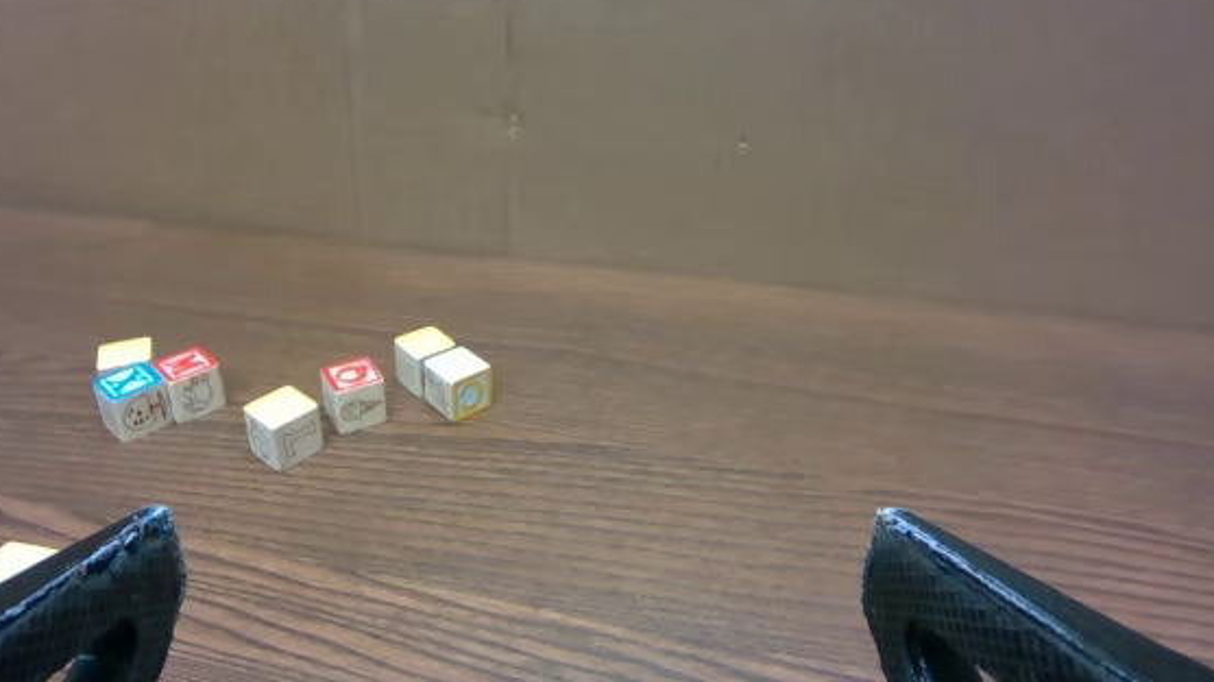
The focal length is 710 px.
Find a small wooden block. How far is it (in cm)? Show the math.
Location: (280, 419)
Opposite edges: (269, 396), (299, 461)
Size in the image = √((299 − 269)² + (461 − 396)²) = 72 px
Actual size ≈ 3.9 cm
Distance from the camera = focal length × actual size / size in the image = 710 × 3.9 / 72 = 38.5 cm
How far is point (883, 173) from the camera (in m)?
0.550
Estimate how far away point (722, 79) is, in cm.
55.4
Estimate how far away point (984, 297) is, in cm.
56.7
